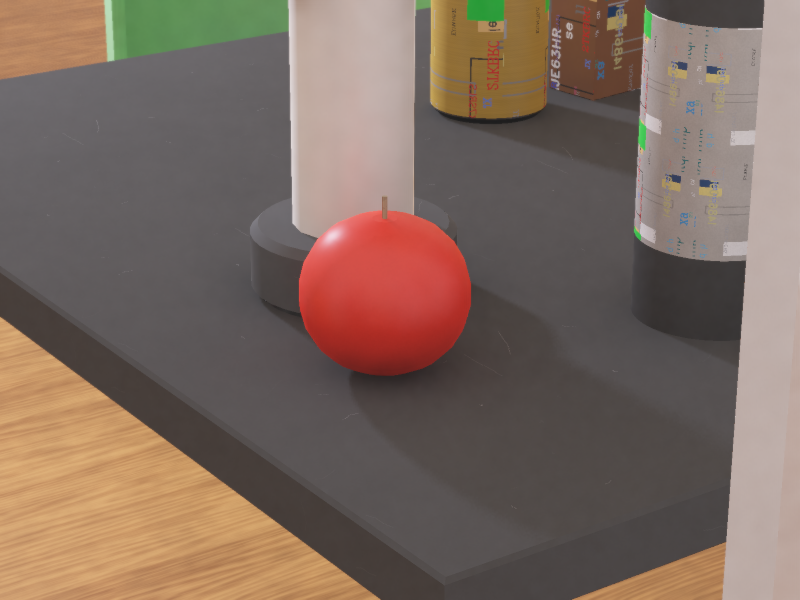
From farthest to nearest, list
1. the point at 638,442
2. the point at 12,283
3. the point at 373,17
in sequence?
1. the point at 12,283
2. the point at 373,17
3. the point at 638,442

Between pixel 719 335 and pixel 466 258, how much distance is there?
158 mm

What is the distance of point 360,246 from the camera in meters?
0.888

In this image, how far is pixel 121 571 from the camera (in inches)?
84.72

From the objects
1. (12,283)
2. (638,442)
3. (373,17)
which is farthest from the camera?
(12,283)

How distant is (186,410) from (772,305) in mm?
395

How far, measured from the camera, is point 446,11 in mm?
1261

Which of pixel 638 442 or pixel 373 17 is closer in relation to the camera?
pixel 638 442

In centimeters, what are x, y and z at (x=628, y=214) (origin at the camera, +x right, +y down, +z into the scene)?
(12.6, -4.7, 112.3)

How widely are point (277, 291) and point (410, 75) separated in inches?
4.79

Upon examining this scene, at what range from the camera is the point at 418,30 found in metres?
1.494

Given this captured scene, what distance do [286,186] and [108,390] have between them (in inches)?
9.45

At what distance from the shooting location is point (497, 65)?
4.136 feet

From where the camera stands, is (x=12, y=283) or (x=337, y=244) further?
(x=12, y=283)

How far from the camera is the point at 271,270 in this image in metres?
0.983

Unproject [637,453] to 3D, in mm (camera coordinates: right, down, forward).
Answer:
(99, 64, 849)

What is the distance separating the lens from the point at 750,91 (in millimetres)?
914

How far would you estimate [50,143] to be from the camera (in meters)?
1.239

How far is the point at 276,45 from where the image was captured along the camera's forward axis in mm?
1453

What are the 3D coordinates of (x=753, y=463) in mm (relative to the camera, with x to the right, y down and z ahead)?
(100, 46, 580)

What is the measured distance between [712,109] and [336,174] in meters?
0.180

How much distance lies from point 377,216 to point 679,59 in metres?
0.153
